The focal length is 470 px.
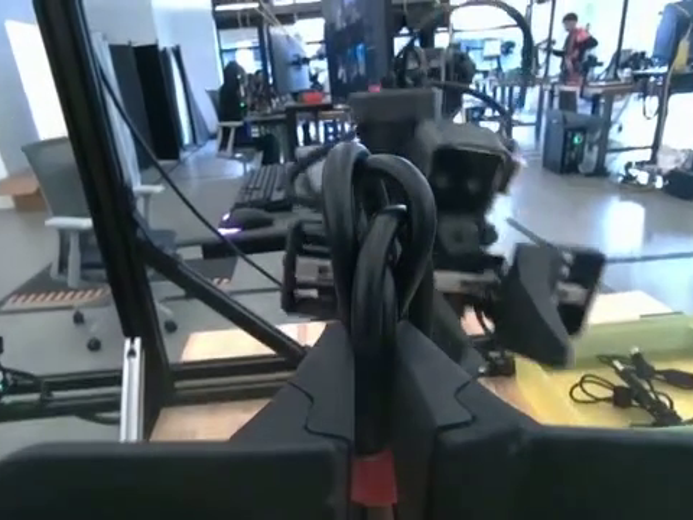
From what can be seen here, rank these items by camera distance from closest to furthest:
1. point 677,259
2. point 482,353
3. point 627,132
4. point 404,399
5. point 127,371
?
point 404,399 < point 127,371 < point 482,353 < point 677,259 < point 627,132

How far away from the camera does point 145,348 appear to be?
55.5 cm

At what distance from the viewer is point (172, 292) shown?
279.8 cm

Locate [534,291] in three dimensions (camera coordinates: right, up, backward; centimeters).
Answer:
(9.0, -1.5, -22.9)

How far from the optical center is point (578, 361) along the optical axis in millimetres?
613

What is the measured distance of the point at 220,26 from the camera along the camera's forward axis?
15.300 feet

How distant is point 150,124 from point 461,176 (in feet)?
18.114

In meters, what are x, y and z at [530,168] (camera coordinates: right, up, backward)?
(1.973, 0.989, -5.158)

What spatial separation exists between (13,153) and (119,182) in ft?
18.405

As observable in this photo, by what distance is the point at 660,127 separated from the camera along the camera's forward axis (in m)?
4.087

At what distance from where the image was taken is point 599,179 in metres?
4.539

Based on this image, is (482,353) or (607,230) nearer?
(482,353)

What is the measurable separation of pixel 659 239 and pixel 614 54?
2224 mm

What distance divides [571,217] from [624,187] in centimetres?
97.9

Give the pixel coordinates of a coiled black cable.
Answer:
(373,275)

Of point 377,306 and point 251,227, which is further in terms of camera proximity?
point 251,227

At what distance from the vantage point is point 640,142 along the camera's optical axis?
443.8cm

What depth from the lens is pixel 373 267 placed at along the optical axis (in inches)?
3.59
